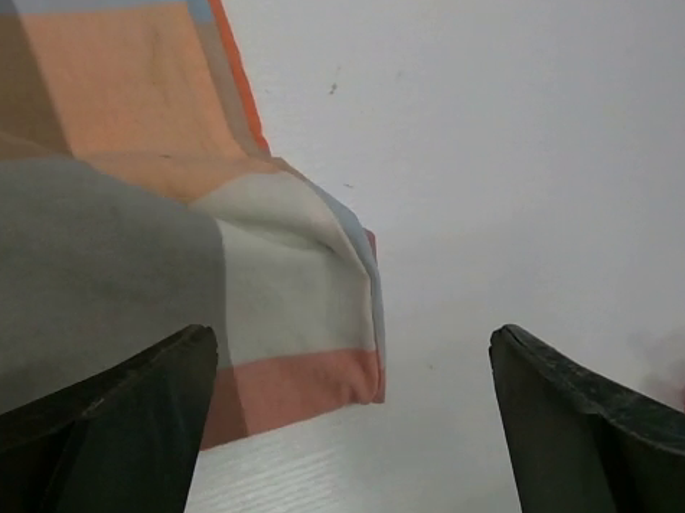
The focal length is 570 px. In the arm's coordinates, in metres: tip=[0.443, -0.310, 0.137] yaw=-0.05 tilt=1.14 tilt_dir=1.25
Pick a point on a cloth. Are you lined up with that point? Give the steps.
Cloth: pixel (107, 231)
Spot straight below the gripper: (235, 352)
Error right in the image ≈ -0.054 m
Error up in the image ≈ 0.043 m
Image right, in the arm's axes = (cos(yaw), sin(yaw)) = (cos(-0.05), sin(-0.05)) = (0.999, -0.050)
Image up, in the arm's axes = (-sin(yaw), cos(yaw)) = (0.050, 0.999)
Move = error right × image right + error up × image up = -0.054 × (0.999, -0.050) + 0.043 × (0.050, 0.999) = (-0.052, 0.046) m
New position = tip + move = (0.443, -0.310) + (-0.052, 0.046) = (0.391, -0.264) m
Distance to move = √((-0.052)² + 0.046²) = 0.069 m
Lined up (within 0.02 m)? 0.069 ≥ 0.02, so no
